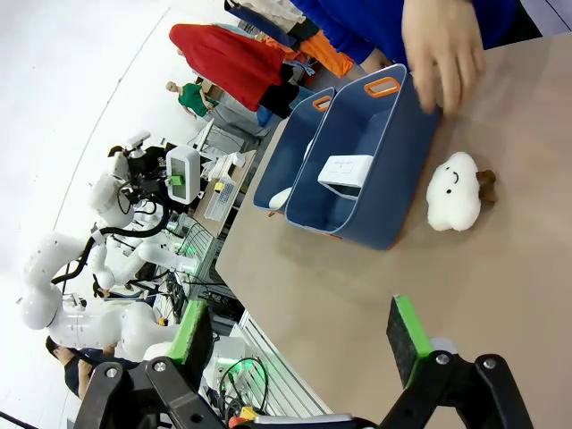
The surface at 17,235 and the surface at 419,399 sit about 14 feet from each other.
The surface at 102,160 and the surface at 54,180 sit about 2 feet from each other.
The surface at 501,346 and the surface at 19,185 sit about 14 feet from each other.
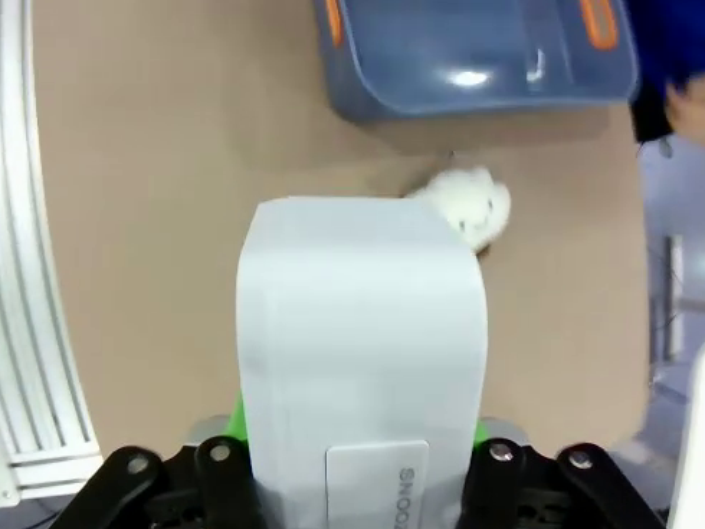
The surface at 222,496 and the plush toy at 466,201 sit about 1 foot from each other.
The surface at 29,352 and the surface at 97,120 sit about 1 foot from each other.
The surface at 182,243 and the surface at 350,276 sit about 1 foot from each other.
